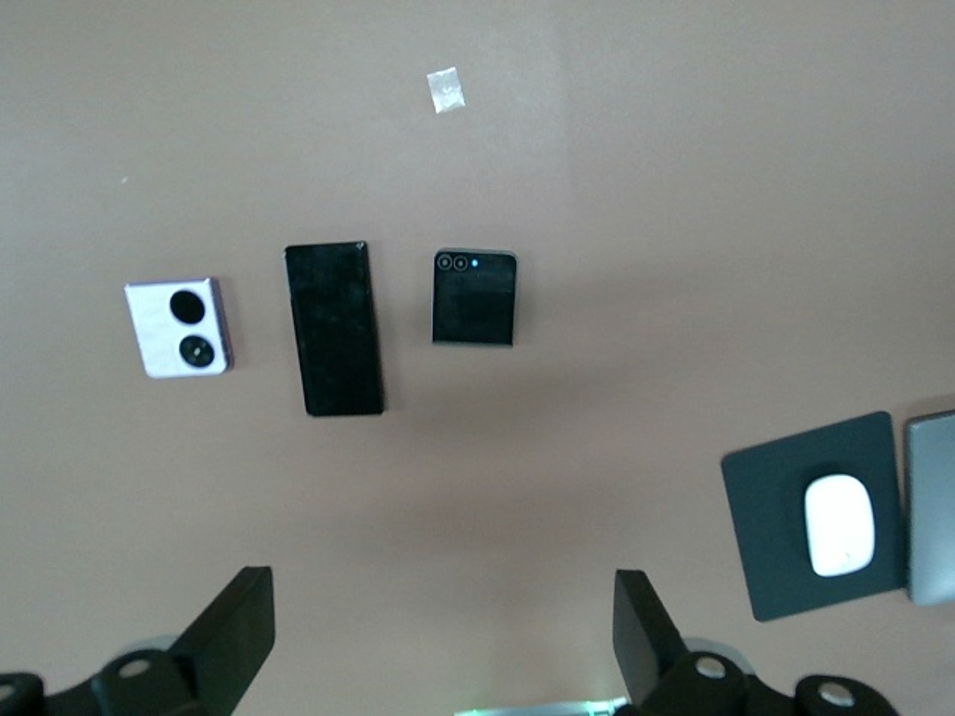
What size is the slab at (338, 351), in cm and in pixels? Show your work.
True size ≈ 15.5 cm
Opposite edges: (325, 243), (346, 415)
Apparent size = sqrt((346 - 325)^2 + (415 - 243)^2) = 173 px
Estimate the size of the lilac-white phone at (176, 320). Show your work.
True size ≈ 8.5 cm
Opposite edges: (169, 282), (188, 377)
Apparent size = sqrt((188 - 169)^2 + (377 - 282)^2) = 97 px
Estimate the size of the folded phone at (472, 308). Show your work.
True size ≈ 8.3 cm
Opposite edges: (471, 345), (476, 251)
Apparent size = sqrt((476 - 471)^2 + (345 - 251)^2) = 94 px
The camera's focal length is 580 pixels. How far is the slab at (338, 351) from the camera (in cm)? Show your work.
Depth = focal length * true size / apparent size = 580 * 15.5 / 173 = 52.0 cm
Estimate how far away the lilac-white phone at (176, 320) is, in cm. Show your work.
Depth = focal length * true size / apparent size = 580 * 8.5 / 97 = 50.8 cm
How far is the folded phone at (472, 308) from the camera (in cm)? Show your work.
Depth = focal length * true size / apparent size = 580 * 8.3 / 94 = 51.2 cm
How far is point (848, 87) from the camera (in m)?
0.46
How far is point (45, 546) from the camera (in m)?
0.59
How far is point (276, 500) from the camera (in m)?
0.57
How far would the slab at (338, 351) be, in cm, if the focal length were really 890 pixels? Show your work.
Depth = focal length * true size / apparent size = 890 * 15.5 / 173 = 79.7 cm
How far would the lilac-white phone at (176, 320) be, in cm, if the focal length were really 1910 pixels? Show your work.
Depth = focal length * true size / apparent size = 1910 * 8.5 / 97 = 167.4 cm
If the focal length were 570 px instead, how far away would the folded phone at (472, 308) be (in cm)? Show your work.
Depth = focal length * true size / apparent size = 570 * 8.3 / 94 = 50.3 cm
